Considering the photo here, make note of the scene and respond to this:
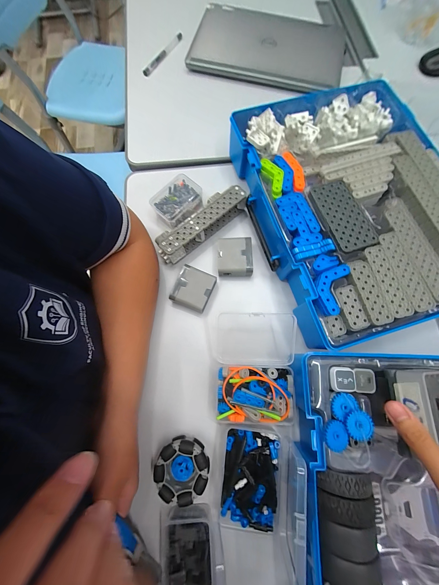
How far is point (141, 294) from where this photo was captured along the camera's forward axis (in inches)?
10.53

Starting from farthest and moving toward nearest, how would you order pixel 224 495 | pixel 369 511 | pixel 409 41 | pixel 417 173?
pixel 409 41, pixel 417 173, pixel 224 495, pixel 369 511

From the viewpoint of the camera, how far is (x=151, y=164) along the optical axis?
14.54 inches

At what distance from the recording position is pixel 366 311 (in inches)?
9.61

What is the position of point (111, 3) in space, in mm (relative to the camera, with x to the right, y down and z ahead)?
(-619, -1664, 1221)

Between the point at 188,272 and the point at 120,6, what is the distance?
1888 mm

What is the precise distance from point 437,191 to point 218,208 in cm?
28.7

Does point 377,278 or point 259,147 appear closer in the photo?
point 377,278

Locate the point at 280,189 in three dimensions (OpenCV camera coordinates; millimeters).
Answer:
(81, -137, 282)

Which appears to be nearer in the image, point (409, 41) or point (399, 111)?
point (399, 111)

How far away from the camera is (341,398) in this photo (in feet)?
0.712

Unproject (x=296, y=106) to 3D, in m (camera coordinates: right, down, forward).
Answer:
(0.115, -0.278, 0.317)

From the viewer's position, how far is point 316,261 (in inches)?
10.20

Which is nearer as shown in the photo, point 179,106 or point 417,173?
point 417,173

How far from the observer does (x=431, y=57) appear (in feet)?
1.283

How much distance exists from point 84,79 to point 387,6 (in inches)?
39.81

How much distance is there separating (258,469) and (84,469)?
214 millimetres

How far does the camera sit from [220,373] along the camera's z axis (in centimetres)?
26.5

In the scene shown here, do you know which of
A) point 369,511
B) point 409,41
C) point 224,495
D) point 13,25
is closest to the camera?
point 369,511

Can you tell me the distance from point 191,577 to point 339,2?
0.921 m

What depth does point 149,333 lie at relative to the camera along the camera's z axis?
0.863 ft

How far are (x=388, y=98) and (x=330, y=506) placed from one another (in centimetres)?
51.7

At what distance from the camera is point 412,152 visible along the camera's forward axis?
288 mm
